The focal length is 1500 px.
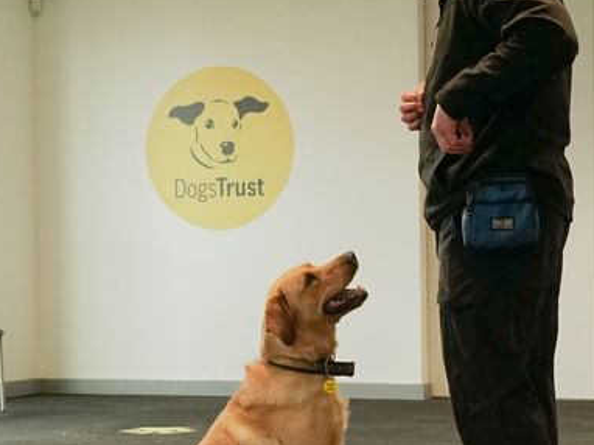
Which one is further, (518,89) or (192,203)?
(192,203)

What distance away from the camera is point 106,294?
33.7 feet

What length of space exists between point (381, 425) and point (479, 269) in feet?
15.7

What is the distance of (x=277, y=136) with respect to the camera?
9.84 m

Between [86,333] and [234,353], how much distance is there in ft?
3.72

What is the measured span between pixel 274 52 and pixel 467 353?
263 inches

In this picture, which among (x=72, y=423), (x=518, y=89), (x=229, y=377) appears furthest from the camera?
(x=229, y=377)

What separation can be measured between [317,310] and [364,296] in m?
0.13

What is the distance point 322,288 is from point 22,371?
696 cm

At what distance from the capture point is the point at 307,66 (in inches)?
385

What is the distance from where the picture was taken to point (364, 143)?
31.6 ft

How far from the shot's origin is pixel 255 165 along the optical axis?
988cm

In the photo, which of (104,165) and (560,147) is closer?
(560,147)

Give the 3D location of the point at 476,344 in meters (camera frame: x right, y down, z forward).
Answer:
(0.40, 0.27, 3.35)

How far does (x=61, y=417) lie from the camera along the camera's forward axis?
8.66m

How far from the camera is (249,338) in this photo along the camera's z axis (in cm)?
986

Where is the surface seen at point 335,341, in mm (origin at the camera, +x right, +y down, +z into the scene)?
(94, 293, 3698)

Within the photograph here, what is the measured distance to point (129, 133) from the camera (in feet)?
33.4

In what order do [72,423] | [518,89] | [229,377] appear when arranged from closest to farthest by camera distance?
[518,89]
[72,423]
[229,377]

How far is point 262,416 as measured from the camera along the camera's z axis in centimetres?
357

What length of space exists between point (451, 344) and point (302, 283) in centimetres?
42

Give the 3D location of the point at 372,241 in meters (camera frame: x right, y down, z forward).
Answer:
(0.48, 0.12, 9.61)

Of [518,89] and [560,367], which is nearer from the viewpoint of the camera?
[518,89]
